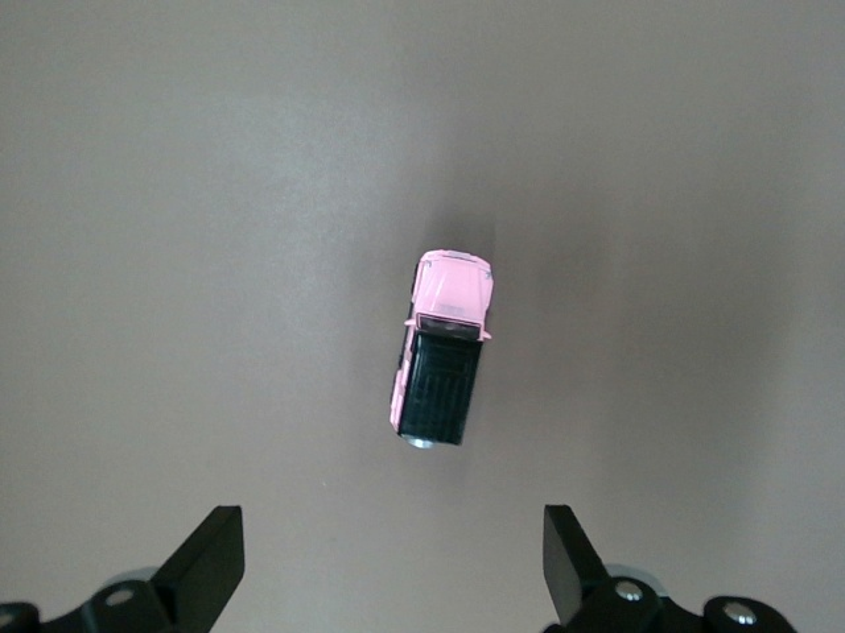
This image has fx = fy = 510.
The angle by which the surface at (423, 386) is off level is 4 degrees.
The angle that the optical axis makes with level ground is 80 degrees.
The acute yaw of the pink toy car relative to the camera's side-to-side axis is 77 degrees.
